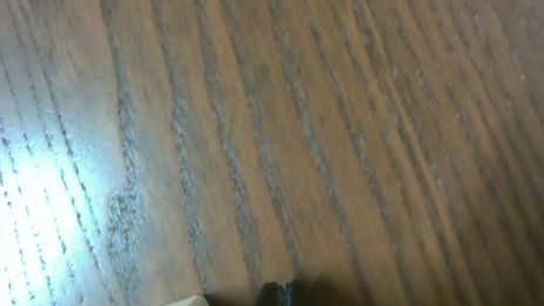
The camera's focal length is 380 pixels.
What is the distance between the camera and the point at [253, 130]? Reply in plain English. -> Along the camera's viewing axis, the point at [253, 130] is 11.1 cm out.
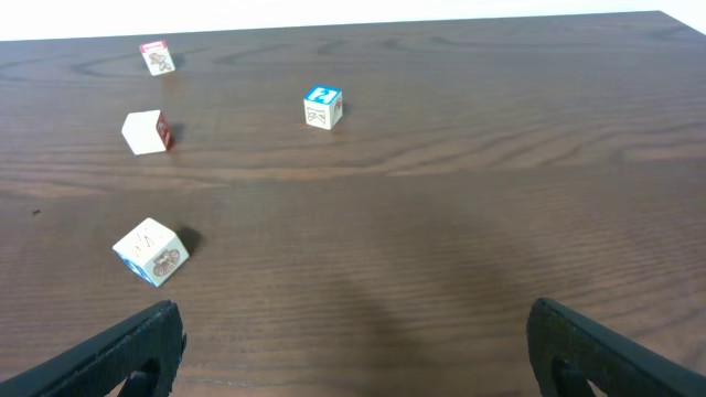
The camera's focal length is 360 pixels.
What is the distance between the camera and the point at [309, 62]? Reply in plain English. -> Along the camera's viewing axis, the point at [309, 62] is 47.2 cm out.
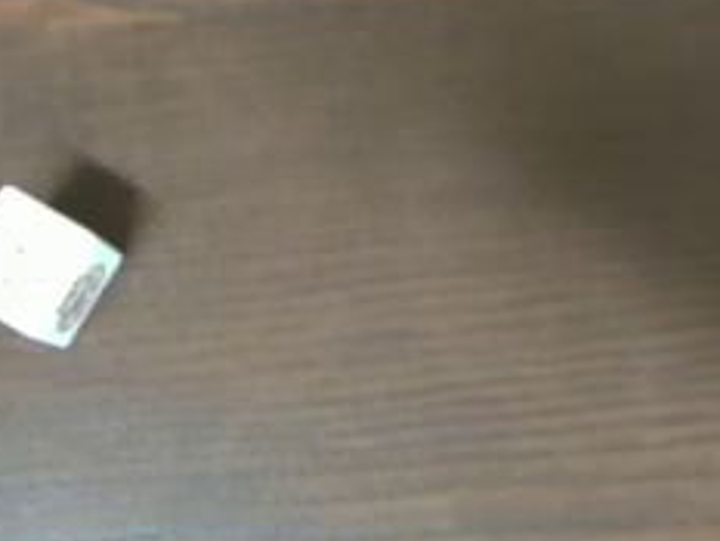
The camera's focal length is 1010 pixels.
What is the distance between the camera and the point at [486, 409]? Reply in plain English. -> Along the camera's viewing axis, the point at [486, 409] is 28.4 cm out.
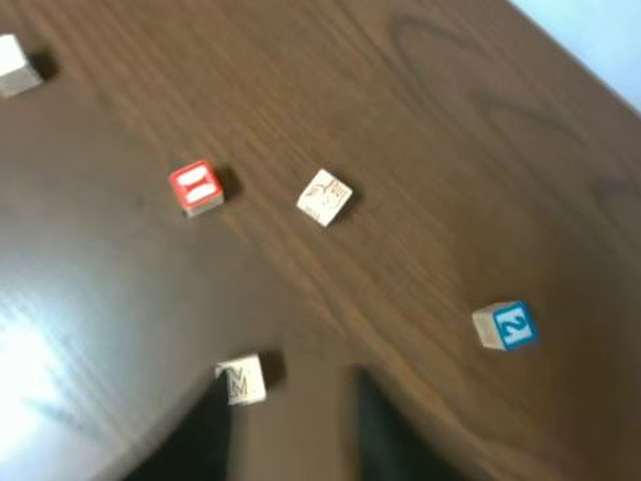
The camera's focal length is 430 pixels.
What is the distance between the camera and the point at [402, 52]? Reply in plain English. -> Along the camera's viewing axis, the point at [402, 52] is 40.3 cm out.
